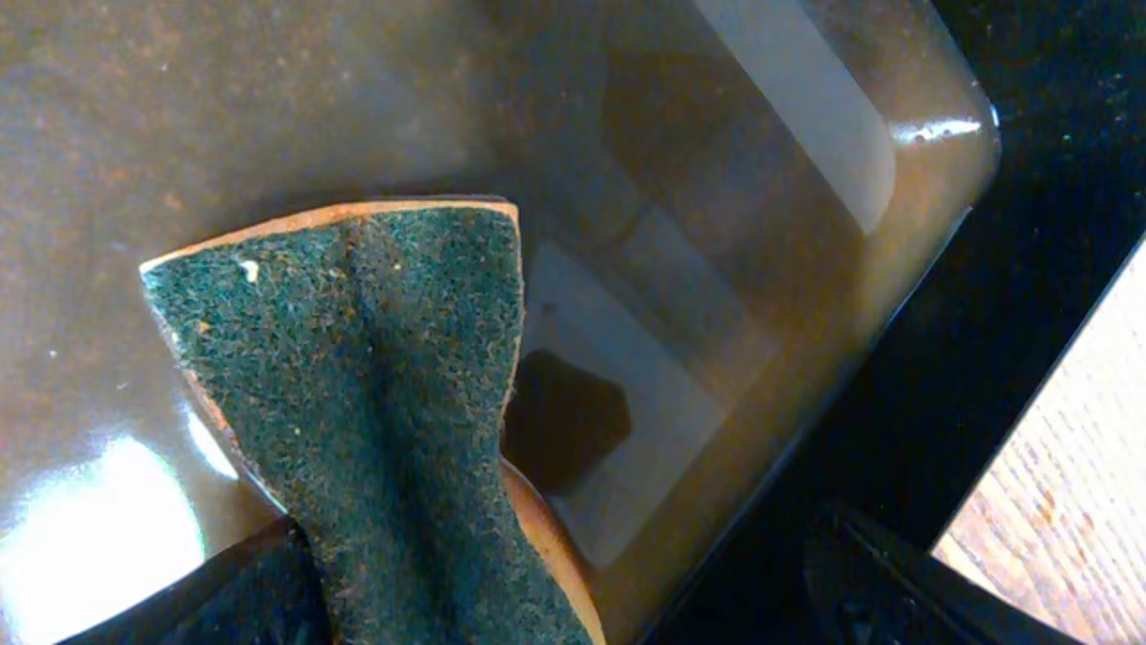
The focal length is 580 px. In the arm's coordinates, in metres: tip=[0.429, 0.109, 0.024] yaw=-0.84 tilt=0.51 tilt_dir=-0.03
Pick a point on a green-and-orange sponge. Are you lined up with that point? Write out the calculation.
Green-and-orange sponge: at (359, 375)
Spot straight below the gripper: (524, 470)
Offset right in the picture ≈ -0.032 m
Offset up in the picture ≈ 0.027 m
Picture right, in the arm's axes = (cos(yaw), sin(yaw)) = (cos(-0.84), sin(-0.84)) = (0.667, -0.745)
Picture up, in the arm's axes = (-sin(yaw), cos(yaw)) = (0.745, 0.667)
Move = offset right * picture right + offset up * picture up = -0.032 * (0.667, -0.745) + 0.027 * (0.745, 0.667) = (-0.001, 0.042) m
Goal = tip + move = (0.429, 0.109) + (-0.001, 0.042) = (0.428, 0.151) m
Distance to move = sqrt((-0.001)^2 + 0.042^2) = 0.042 m
Lined up (within 0.02 m)? 0.042 >= 0.02, so no
